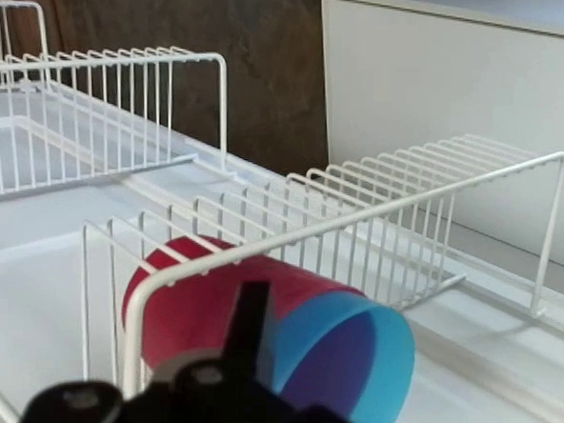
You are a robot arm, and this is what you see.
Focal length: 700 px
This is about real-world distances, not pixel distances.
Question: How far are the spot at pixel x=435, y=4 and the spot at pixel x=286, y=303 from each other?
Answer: Approx. 37in.

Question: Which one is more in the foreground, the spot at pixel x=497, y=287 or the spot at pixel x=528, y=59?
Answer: The spot at pixel x=497, y=287.

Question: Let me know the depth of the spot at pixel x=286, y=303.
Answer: Approx. 10in.

